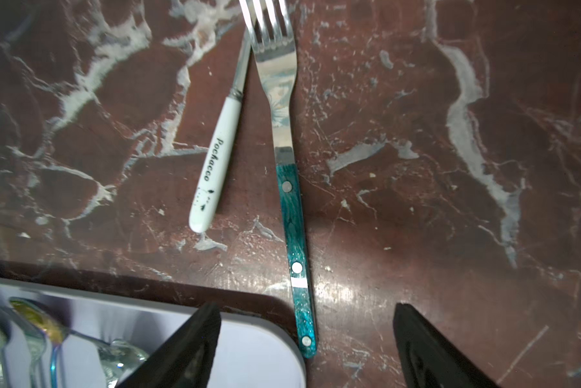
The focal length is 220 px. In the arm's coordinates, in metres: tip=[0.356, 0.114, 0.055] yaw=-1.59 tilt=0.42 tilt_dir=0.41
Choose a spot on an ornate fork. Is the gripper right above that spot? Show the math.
Ornate fork: at (274, 50)
Spot straight below the gripper: (318, 270)
Gap right in the picture ≈ -0.025 m
Gap up in the picture ≈ 0.121 m
Picture right, in the arm's axes = (cos(yaw), sin(yaw)) = (cos(-1.59), sin(-1.59)) = (-0.019, -1.000)
Picture up, in the arm's axes = (-sin(yaw), cos(yaw)) = (1.000, -0.019)
Move = gap right × picture right + gap up × picture up = -0.025 × (-0.019, -1.000) + 0.121 × (1.000, -0.019) = (0.121, 0.023) m
New position = tip + move = (0.356, 0.114) + (0.121, 0.023) = (0.477, 0.137) m
Length of the move = √(0.121² + 0.023²) = 0.123 m
Lined up (within 0.02 m)? 0.123 ≥ 0.02, so no
